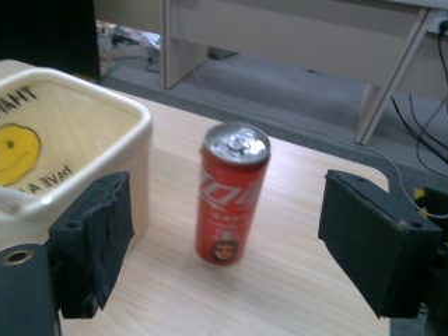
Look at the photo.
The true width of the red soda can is 2.0 inches.
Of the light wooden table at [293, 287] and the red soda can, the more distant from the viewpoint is the light wooden table.
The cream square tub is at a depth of 9.6 inches.
